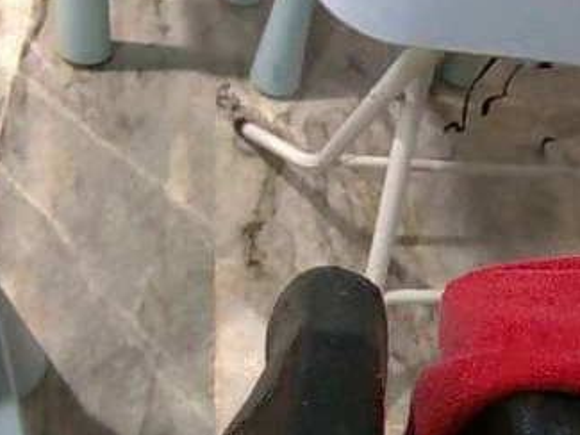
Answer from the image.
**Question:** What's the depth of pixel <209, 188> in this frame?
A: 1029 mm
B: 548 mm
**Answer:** A

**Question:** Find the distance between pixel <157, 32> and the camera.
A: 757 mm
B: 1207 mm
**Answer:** B

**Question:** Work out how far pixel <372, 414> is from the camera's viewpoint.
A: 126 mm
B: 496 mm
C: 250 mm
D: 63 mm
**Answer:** D

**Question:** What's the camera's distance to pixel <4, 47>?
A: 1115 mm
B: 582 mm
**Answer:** A

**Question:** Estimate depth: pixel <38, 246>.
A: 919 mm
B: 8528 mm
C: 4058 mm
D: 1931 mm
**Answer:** A

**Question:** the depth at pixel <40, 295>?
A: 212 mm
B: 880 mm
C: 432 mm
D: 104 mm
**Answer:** B

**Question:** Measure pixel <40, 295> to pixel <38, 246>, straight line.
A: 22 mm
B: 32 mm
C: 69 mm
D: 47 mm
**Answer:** C

